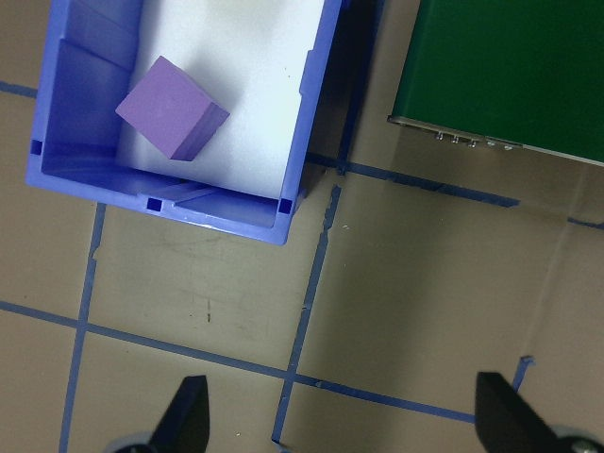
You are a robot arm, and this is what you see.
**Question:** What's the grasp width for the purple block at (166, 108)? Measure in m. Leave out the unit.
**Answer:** 0.07

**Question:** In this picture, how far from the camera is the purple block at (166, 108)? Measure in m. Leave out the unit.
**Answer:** 0.35

